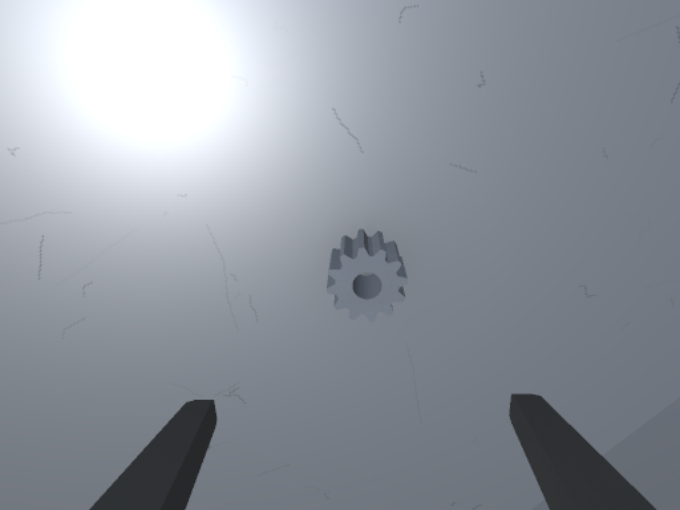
camera depth of the surface at column 253, row 253 - 19.0 cm
camera depth of the surface at column 480, row 401 - 21.2 cm
camera depth of the surface at column 118, row 177 - 18.1 cm
camera depth of the gear seen at column 367, row 286 - 18.2 cm
